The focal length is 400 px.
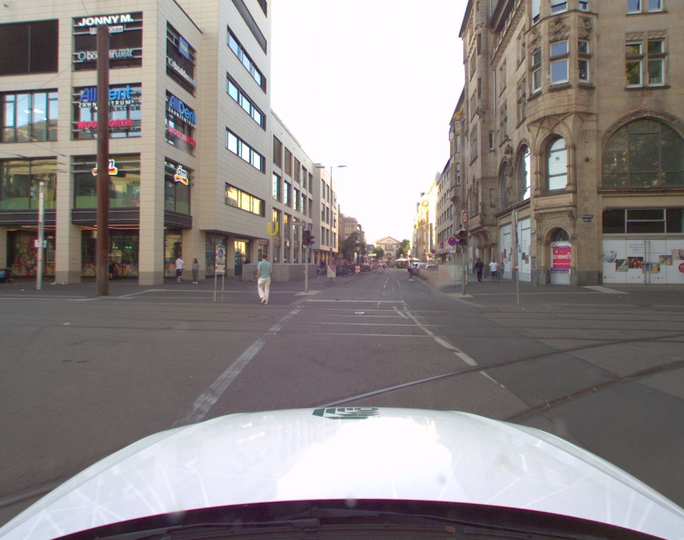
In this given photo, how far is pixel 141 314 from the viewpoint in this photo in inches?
487

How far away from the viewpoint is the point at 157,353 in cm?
694

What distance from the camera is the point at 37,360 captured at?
630cm

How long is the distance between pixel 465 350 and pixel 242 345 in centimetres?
418

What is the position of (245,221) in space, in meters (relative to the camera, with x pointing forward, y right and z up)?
(35.13, -8.53, 4.20)

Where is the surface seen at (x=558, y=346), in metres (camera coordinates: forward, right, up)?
(7.88, 4.20, -1.46)

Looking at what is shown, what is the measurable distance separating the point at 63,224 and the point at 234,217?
1170cm

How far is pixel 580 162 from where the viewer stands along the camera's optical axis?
21088 mm

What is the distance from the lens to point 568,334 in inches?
362

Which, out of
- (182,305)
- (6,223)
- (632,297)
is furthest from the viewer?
(6,223)

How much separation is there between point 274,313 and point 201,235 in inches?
770

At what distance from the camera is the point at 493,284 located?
28.5 metres

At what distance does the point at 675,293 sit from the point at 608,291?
8.51ft

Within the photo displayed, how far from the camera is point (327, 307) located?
14672 mm

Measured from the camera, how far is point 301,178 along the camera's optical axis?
204 feet

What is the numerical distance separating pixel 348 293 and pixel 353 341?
526 inches

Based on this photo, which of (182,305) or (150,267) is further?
(150,267)

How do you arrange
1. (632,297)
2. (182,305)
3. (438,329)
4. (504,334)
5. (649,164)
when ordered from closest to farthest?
(504,334) < (438,329) < (182,305) < (632,297) < (649,164)

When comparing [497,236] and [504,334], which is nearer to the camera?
[504,334]

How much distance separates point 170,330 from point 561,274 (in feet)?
68.7

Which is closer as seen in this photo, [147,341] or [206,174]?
[147,341]

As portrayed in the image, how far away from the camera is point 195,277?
27.1 m

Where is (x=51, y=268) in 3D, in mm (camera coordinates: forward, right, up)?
(30731, -22332, 148)
